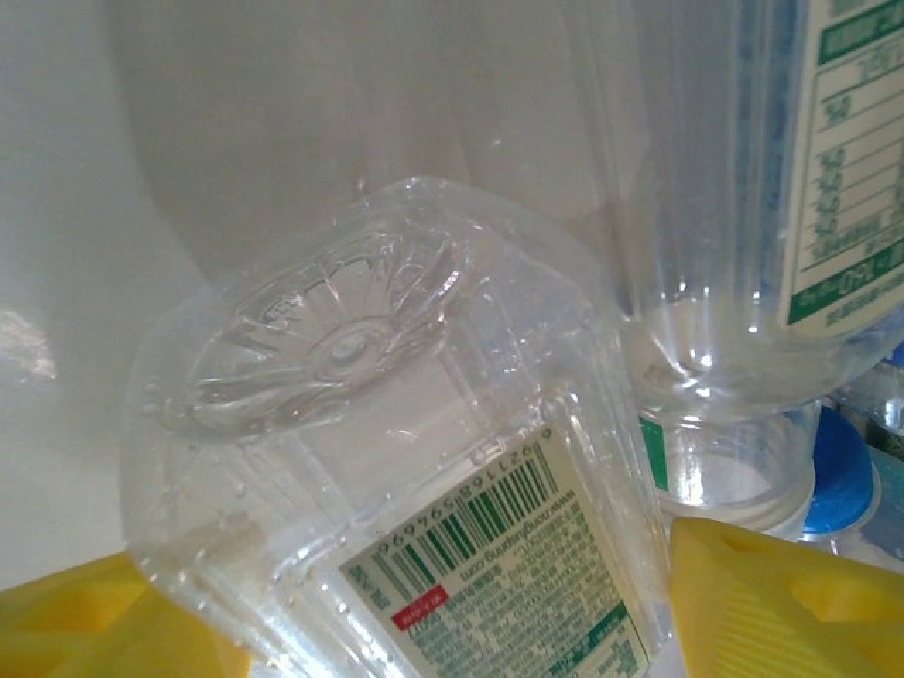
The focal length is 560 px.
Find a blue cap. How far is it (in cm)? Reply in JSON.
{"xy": [842, 495], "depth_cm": 13.0}
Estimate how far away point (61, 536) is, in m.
0.101
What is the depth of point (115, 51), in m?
0.074
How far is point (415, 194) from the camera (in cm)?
9.9
